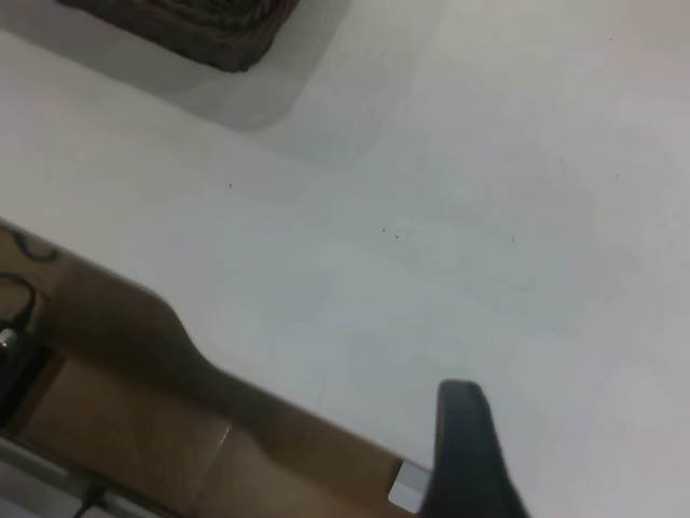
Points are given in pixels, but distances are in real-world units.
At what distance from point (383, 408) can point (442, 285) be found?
89 millimetres

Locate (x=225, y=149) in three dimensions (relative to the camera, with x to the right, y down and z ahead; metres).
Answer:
(-0.078, -0.079, 0.450)

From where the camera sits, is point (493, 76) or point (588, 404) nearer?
point (588, 404)

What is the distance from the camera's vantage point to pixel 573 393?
0.41 meters

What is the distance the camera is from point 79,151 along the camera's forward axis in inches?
17.40

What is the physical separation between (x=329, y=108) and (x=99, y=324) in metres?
1.00

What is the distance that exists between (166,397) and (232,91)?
93.9 cm

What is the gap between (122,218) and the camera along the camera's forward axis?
430 mm

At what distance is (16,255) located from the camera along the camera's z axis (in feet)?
4.42

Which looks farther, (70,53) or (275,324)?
(70,53)

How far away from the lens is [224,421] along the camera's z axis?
127.7 centimetres

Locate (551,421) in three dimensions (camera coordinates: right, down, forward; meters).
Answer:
(0.131, 0.097, 0.409)

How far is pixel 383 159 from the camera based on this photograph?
0.46m

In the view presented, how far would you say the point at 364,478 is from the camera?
1.27 meters

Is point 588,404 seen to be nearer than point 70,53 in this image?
Yes

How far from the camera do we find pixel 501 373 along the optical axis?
0.41 metres

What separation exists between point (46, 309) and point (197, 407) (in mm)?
363

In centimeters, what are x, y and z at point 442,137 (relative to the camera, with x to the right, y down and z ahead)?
(7.3, -9.0, 46.4)

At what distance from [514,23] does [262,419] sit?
967 mm

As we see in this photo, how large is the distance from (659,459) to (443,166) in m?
0.23

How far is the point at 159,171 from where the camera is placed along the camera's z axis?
0.44 m
